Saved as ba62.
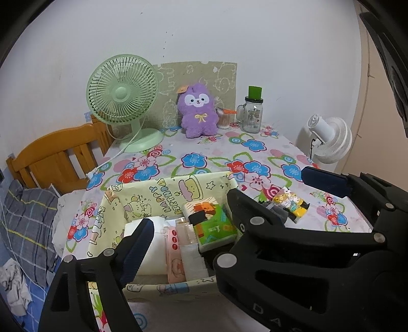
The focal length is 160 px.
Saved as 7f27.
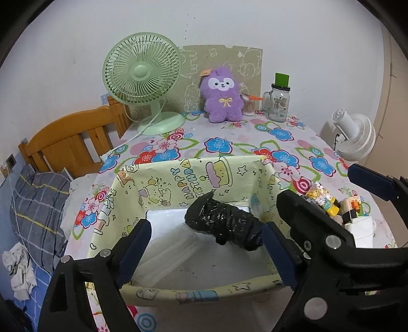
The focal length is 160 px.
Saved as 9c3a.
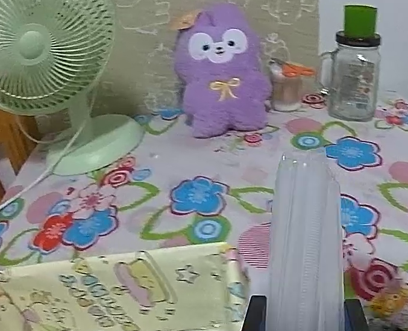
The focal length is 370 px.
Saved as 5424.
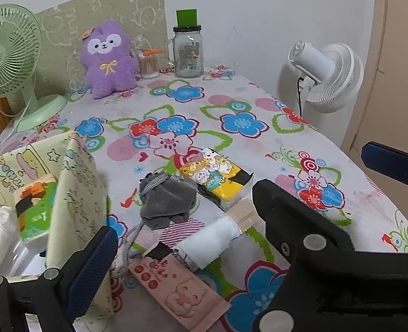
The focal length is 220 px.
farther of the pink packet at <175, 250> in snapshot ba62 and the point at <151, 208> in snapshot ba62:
the point at <151, 208> in snapshot ba62
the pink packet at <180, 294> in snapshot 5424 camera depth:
160mm
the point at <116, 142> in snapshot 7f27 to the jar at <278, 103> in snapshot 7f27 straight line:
722mm
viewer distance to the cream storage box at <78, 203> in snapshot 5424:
148mm
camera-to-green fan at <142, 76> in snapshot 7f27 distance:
312mm
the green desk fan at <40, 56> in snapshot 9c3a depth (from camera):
419mm
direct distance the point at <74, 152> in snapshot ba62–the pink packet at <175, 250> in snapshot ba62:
743mm
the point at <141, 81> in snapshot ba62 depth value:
346mm
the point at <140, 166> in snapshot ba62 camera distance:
429mm
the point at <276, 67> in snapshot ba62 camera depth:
560mm
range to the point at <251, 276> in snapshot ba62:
48mm
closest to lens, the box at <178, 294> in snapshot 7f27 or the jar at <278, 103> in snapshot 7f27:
the box
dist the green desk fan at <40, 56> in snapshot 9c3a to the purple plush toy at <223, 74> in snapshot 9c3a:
273mm
